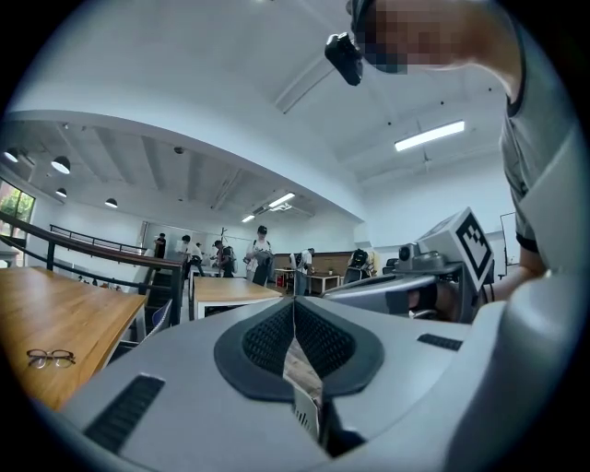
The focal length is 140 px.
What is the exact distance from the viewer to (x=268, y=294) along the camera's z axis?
4.145 feet

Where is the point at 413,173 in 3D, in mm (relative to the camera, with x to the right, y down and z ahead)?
(2585, -1272, 2312)

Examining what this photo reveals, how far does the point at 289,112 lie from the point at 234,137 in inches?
46.40

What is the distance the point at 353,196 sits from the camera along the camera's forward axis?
2.74 m

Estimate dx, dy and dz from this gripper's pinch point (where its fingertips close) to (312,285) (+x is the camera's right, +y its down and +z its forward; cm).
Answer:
(57.6, 152.4, 386.9)

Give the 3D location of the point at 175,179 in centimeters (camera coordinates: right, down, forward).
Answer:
(-378.1, -171.8, 351.4)

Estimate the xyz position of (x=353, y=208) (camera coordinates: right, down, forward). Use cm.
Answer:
(121.7, -48.4, 266.4)

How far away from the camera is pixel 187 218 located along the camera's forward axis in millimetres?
4649

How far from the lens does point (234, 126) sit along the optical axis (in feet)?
4.07

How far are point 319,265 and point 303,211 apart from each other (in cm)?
166.2

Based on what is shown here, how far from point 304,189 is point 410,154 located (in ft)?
7.57

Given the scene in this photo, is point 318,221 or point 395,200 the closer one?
point 395,200

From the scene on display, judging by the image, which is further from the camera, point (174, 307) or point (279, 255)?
point (279, 255)

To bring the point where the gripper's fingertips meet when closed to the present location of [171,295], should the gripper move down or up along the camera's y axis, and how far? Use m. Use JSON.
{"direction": "down", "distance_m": 0.434}

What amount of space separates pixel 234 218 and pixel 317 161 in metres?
4.66

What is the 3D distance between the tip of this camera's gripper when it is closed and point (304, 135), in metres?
2.47

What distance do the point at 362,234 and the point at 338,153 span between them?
1.86 meters

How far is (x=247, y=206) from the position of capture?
5428mm

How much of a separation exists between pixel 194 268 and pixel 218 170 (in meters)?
2.56

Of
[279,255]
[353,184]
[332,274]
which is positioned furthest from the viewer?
[279,255]

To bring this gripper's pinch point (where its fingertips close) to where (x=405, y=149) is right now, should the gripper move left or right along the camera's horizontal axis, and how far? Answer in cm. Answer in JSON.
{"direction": "right", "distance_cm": 208.7}

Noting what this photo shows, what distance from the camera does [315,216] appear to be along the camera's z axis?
14.052 feet

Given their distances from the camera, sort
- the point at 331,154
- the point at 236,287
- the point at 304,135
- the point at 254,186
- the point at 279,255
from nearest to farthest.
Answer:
the point at 236,287
the point at 304,135
the point at 331,154
the point at 254,186
the point at 279,255

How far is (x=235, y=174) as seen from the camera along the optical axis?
10.666 ft

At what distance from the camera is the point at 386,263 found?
9.054 feet

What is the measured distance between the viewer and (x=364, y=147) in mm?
2170

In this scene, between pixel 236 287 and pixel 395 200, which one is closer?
pixel 236 287
